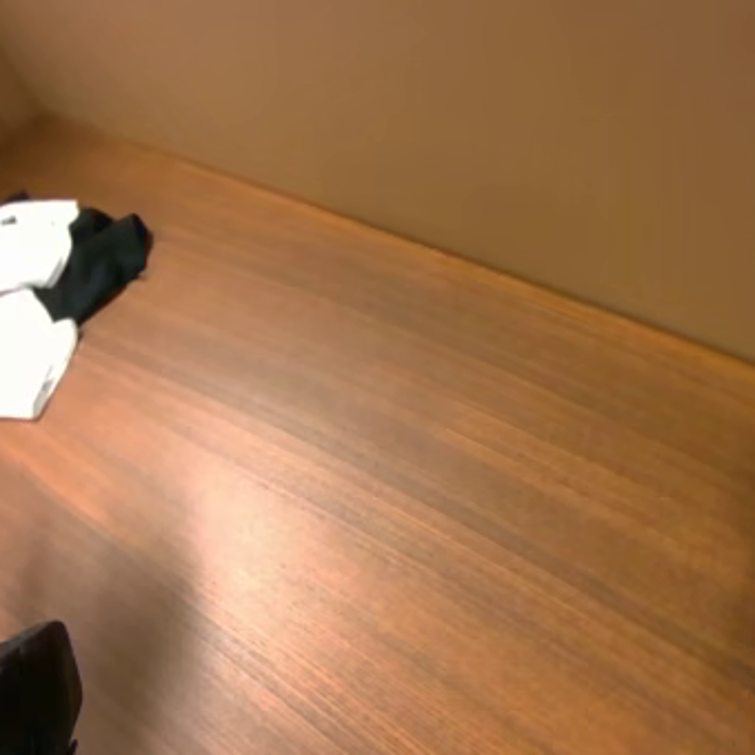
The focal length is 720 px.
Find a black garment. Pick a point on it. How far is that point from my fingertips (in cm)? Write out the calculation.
Where the fingertips would meet: pixel (437, 662), depth ≈ 9.5 cm
Black garment: pixel (107, 256), depth ≈ 73.5 cm
Forward = object depth − fingertip depth = 73.5 − 9.5 = 64.0 cm
Right of the fingertips ≈ -33.9 cm
Down from the fingertips ≈ -18.0 cm
Distance = √(forward² + right² + down²) = √(64.0² + (-33.9)² + (-18.0)²) = 74.6 cm
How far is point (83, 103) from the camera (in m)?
0.883
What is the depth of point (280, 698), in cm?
47.7
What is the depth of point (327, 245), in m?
0.727
